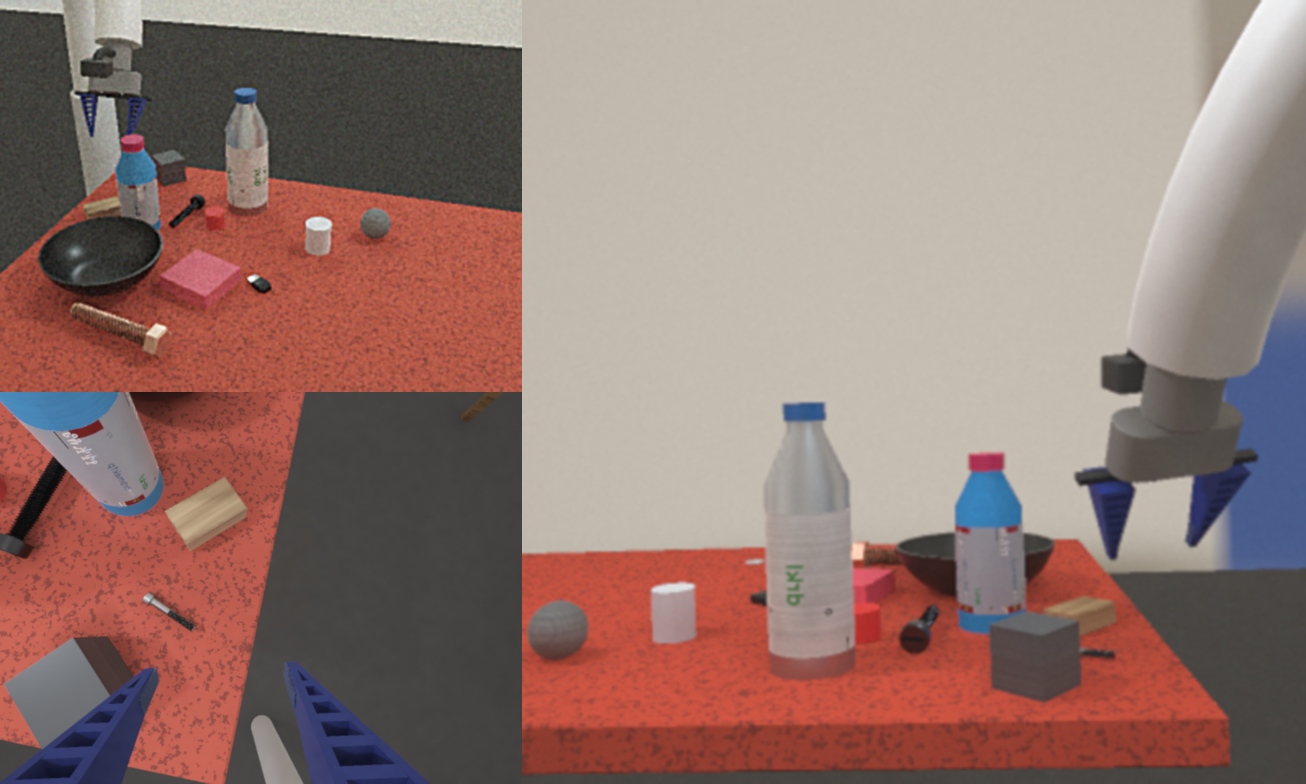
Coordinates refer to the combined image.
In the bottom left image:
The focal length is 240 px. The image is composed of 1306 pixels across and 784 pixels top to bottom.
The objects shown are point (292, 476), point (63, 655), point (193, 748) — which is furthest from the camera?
point (292, 476)

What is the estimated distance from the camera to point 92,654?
133mm

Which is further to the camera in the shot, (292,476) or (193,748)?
(292,476)

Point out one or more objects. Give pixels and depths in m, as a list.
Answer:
- bottle (95, 444): 0.114 m
- bolt (167, 611): 0.167 m
- block (67, 685): 0.121 m

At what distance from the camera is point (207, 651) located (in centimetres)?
17.4

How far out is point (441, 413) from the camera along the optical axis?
4.762ft

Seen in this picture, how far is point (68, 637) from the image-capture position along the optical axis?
16.1cm

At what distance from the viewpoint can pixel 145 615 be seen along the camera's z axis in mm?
172

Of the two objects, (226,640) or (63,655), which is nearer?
(63,655)

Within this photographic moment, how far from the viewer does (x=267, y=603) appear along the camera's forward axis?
1106mm

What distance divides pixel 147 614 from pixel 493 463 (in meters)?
1.98

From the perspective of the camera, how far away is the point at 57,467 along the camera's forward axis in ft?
0.54

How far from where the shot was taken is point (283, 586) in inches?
44.61

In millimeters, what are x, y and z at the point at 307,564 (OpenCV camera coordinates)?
(213, -115, 1170)

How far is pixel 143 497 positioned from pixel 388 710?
4.208 feet

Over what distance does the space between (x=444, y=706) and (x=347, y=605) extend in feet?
1.99

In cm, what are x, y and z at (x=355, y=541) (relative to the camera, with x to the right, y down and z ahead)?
(46.0, -23.1, 123.0)

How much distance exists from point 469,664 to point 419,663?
0.817 ft
